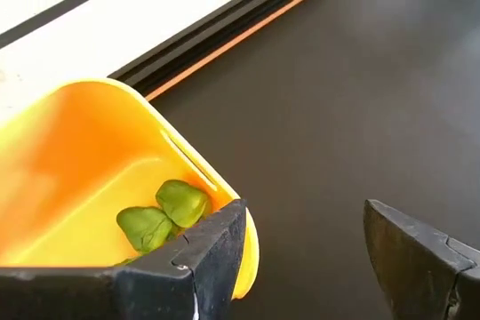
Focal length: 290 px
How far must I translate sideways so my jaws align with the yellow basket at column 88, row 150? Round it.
left 14 cm
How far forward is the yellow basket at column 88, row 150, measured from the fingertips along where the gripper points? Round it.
9 cm
